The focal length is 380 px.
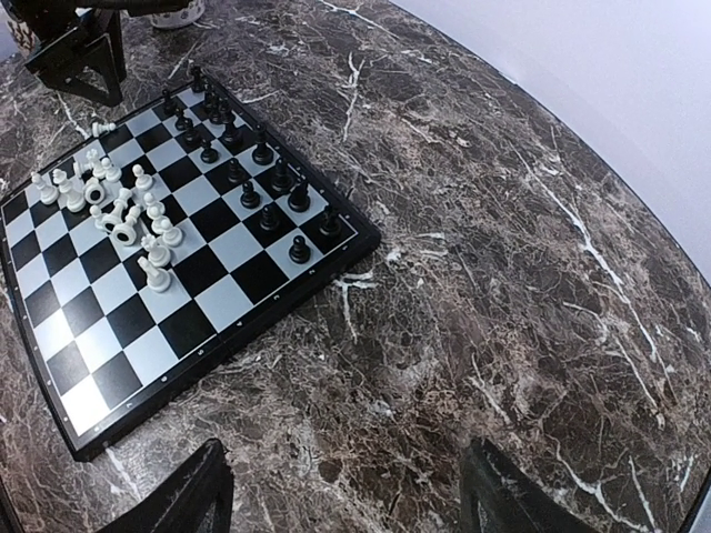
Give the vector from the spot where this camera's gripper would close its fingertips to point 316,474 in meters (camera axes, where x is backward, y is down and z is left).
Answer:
(-0.131, 0.084, 0.020)

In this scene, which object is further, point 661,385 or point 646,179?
point 646,179

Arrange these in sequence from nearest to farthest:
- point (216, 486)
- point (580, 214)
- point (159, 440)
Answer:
point (216, 486) → point (159, 440) → point (580, 214)

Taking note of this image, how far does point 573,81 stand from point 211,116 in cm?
44.6

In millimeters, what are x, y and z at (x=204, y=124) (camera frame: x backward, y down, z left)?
(-333, -137, 135)

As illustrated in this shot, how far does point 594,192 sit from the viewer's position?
367 millimetres

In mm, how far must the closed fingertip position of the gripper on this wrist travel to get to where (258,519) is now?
169

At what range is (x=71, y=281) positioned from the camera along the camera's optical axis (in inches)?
9.81

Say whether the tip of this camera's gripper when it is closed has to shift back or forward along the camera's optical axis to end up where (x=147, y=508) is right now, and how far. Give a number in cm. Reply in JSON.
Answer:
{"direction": "back", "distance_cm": 3.6}

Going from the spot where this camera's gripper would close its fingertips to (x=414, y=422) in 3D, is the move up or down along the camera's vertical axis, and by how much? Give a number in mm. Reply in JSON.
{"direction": "down", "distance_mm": 55}

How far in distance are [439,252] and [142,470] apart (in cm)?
28.3

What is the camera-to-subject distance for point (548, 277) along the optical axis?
0.310 m

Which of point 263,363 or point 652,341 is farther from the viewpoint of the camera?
point 652,341

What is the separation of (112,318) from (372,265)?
0.203 m

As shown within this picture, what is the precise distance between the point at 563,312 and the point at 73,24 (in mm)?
478

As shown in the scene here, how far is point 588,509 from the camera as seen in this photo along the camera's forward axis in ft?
0.713

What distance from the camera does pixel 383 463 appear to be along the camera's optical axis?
0.231m

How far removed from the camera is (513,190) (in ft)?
1.154

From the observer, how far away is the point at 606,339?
0.939 feet

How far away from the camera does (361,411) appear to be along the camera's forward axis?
0.810ft

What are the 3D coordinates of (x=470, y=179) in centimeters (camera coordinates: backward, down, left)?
(-35.2, -8.6, -12.2)

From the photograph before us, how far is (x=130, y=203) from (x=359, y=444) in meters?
0.263

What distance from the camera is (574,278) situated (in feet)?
1.024

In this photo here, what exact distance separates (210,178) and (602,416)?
391 mm

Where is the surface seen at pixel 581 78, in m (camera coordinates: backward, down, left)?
(-0.386, -0.245, -0.306)

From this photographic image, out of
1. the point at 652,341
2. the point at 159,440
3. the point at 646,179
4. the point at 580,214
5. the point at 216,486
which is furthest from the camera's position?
the point at 646,179
